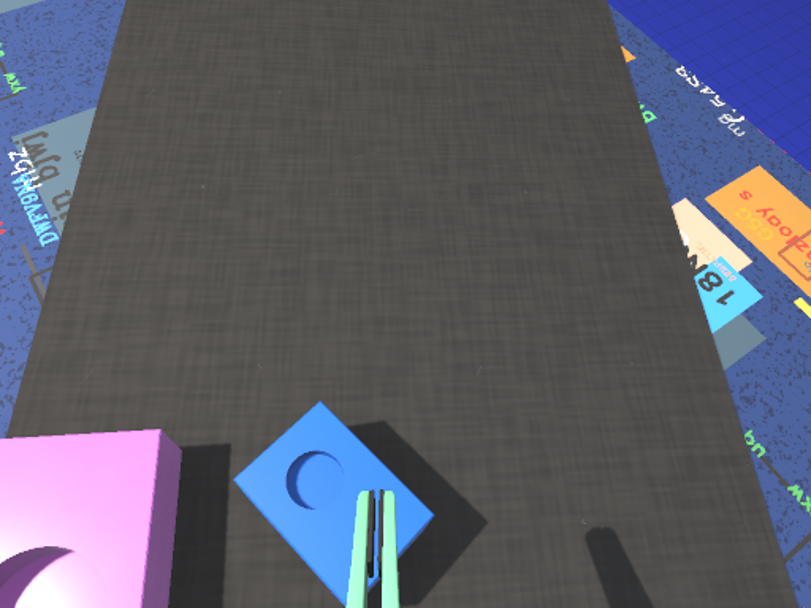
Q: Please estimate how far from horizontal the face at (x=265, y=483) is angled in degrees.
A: 0 degrees
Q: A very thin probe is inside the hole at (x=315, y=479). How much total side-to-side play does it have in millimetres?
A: 21 millimeters
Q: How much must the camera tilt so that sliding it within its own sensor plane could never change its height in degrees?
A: 29 degrees
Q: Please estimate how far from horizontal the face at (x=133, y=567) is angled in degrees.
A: 0 degrees
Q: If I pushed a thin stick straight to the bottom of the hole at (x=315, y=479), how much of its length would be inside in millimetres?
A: 5 millimeters
